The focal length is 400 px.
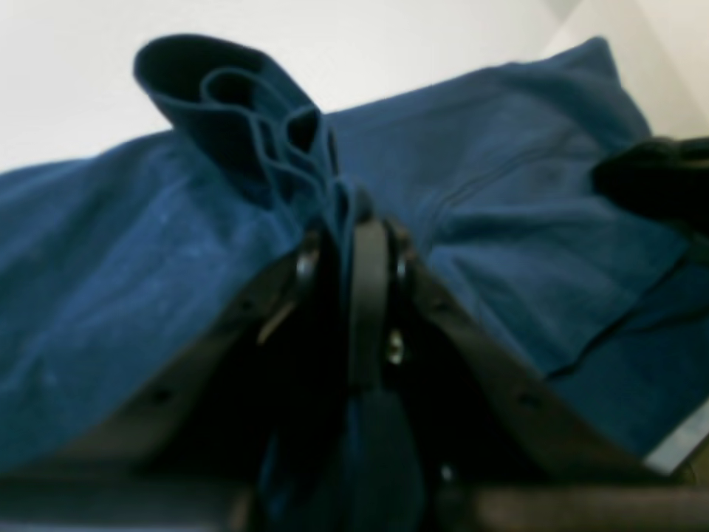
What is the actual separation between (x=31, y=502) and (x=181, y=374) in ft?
0.095

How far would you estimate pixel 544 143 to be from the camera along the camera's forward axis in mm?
251

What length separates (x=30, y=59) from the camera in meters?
0.194

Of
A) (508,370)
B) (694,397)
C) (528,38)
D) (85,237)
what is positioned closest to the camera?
(508,370)

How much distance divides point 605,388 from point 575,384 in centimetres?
1.7

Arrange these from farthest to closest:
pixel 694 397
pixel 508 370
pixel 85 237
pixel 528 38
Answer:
pixel 528 38, pixel 694 397, pixel 85 237, pixel 508 370

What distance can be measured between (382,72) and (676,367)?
24.1cm

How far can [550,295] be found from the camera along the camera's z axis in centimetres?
20.6

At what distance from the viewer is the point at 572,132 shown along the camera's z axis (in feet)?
0.866

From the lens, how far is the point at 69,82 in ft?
0.637

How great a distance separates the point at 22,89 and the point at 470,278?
0.230m

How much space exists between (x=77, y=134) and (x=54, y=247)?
6.3 cm

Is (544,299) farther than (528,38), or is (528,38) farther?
(528,38)

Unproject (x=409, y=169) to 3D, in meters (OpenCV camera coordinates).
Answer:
(0.029, -0.051, 0.214)

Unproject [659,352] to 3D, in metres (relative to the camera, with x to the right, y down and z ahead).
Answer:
(0.166, 0.047, 0.220)

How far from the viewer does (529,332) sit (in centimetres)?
19.4

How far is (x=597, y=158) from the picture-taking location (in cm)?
26.0

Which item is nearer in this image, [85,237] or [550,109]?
[85,237]

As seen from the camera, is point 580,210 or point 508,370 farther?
point 580,210

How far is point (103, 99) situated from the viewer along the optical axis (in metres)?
0.195

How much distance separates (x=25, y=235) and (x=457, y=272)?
0.590ft

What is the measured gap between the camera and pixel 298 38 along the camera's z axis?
249 millimetres

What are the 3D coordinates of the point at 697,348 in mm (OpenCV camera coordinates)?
(192, 46, 226)
